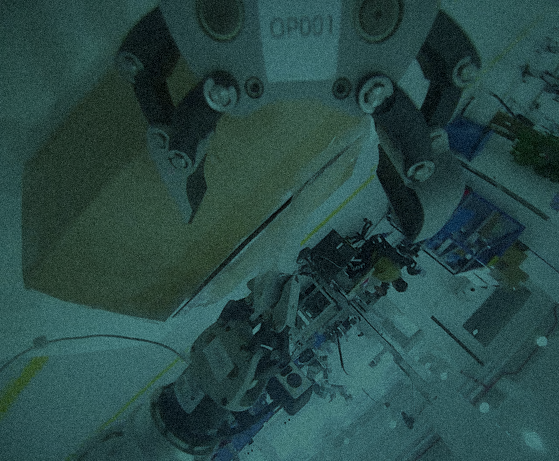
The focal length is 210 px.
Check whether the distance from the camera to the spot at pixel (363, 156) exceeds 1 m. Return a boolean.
True
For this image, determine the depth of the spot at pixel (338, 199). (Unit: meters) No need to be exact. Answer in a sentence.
The distance between the lens and the spot at pixel (338, 199) is 2.3 m.
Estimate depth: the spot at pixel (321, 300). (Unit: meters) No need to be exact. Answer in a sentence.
The distance from the camera to the spot at pixel (321, 300) is 4.0 m.
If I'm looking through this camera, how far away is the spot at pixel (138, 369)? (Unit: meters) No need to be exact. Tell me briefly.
The spot at pixel (138, 369) sits 2.0 m from the camera.
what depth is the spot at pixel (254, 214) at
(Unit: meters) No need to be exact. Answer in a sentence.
In camera coordinates, the spot at pixel (254, 214) has a depth of 0.2 m.
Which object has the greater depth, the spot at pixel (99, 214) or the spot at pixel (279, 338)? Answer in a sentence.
Given the spot at pixel (99, 214) and the spot at pixel (279, 338), the farther one from the lens is the spot at pixel (279, 338).
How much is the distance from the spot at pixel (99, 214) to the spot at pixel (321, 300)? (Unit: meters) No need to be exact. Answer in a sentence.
The spot at pixel (321, 300) lies at a distance from the spot at pixel (99, 214) of about 4.1 m.
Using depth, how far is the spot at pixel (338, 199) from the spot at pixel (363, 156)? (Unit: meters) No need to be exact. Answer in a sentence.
The real-world distance between the spot at pixel (338, 199) and the spot at pixel (363, 156) is approximately 0.5 m.
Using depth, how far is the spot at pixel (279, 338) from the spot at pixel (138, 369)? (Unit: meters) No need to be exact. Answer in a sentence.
The distance of the spot at pixel (279, 338) from the spot at pixel (138, 369) is about 2.7 m.
